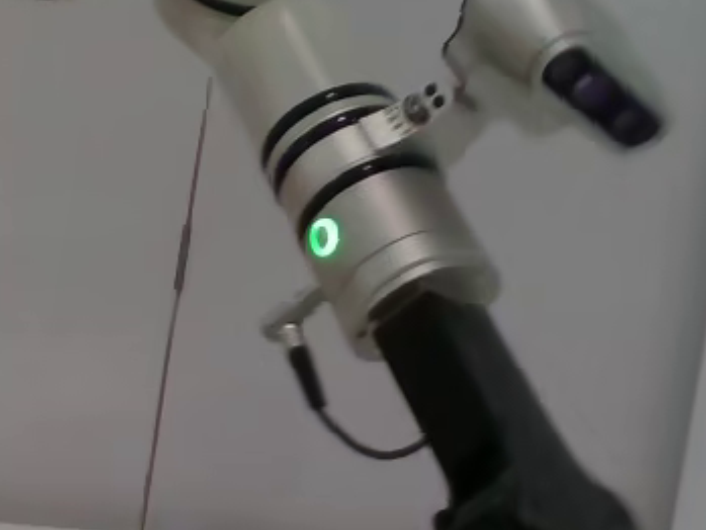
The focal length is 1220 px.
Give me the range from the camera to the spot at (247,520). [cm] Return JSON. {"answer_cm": 82.1}
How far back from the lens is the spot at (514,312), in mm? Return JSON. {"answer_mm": 849}
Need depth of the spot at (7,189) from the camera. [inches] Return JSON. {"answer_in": 29.4}
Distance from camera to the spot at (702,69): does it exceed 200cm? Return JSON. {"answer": false}
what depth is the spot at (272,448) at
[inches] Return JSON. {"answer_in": 32.2}
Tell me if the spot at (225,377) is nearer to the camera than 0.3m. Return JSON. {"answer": false}
